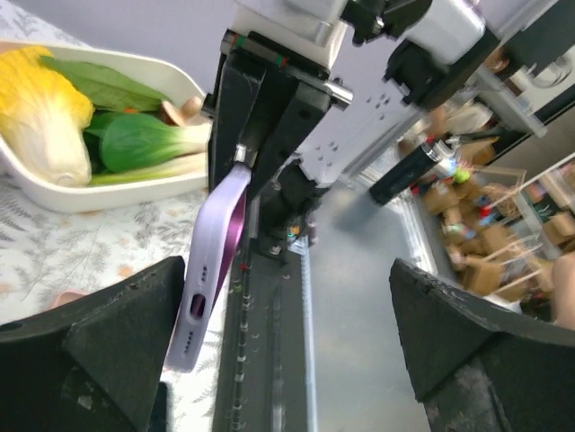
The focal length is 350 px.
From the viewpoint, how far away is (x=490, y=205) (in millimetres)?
3655

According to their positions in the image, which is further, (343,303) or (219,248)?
(343,303)

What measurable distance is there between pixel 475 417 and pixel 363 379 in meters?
0.586

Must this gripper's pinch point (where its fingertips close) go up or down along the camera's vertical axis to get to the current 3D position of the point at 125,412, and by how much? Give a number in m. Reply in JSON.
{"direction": "down", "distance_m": 0.034}

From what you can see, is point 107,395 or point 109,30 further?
point 109,30

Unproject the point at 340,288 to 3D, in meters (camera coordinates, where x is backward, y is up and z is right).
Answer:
(-0.714, -0.141, 0.106)

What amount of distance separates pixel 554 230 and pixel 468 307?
4199 mm

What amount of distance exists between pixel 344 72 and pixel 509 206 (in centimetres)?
379.6

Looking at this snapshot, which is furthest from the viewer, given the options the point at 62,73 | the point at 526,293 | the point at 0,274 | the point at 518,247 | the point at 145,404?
the point at 518,247

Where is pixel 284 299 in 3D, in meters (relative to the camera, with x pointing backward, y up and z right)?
(-0.609, -0.139, -0.008)

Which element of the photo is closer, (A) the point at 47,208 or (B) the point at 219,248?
(B) the point at 219,248

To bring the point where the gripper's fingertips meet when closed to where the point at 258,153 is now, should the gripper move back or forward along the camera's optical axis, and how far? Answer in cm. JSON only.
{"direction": "forward", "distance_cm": 8.1}

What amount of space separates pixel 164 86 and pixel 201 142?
0.556 feet

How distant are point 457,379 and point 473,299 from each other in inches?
0.86

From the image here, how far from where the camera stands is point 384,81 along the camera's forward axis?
20.04 inches

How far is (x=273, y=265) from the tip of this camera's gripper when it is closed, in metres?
0.497

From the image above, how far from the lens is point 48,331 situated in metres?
0.069

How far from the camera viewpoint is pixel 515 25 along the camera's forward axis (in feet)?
2.448

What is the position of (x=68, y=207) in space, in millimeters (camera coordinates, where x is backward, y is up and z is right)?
(-448, 15, -284)

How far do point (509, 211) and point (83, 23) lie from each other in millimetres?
4219

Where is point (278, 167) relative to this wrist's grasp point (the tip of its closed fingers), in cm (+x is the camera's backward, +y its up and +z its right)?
(-7.6, 5.2, -0.5)

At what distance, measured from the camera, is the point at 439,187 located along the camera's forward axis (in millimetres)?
3346

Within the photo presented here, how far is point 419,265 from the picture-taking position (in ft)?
3.144

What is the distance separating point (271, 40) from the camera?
18.9 centimetres

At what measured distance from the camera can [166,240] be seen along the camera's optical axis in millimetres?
541

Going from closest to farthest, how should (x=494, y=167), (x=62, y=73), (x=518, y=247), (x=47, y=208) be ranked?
(x=47, y=208) → (x=62, y=73) → (x=518, y=247) → (x=494, y=167)

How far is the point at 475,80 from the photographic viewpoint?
3.142 ft
